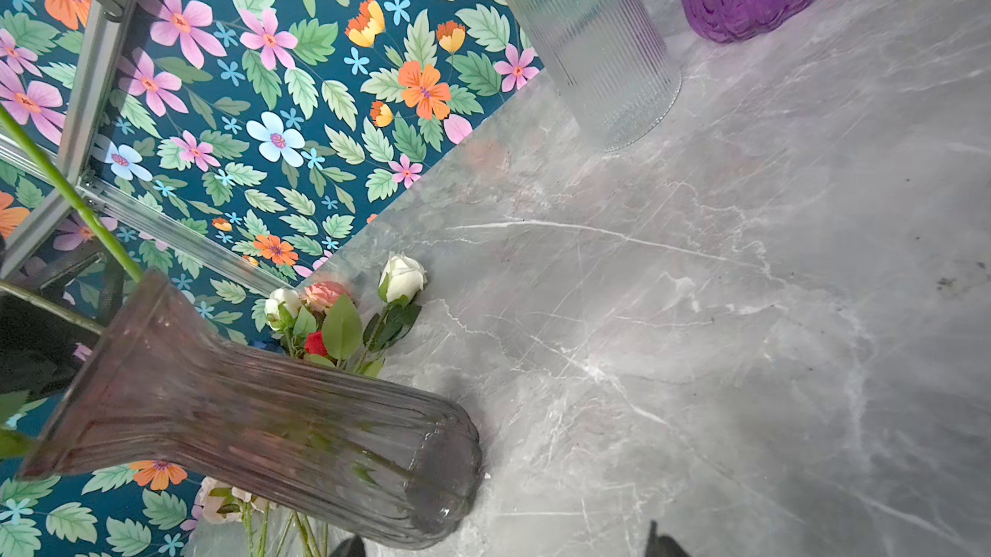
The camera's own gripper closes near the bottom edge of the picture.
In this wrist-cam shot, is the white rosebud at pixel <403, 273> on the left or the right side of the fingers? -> Left
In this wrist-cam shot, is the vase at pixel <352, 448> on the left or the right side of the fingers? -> Left
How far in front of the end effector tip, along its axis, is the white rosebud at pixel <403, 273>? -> 36.1 centimeters
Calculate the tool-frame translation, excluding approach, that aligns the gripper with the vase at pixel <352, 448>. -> Left 8.6 centimeters, down 7.7 centimeters
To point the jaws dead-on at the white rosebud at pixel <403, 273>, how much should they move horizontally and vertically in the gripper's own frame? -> Left 10.5 centimeters, down 6.0 centimeters
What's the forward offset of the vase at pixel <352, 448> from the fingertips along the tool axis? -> 11.9 centimeters
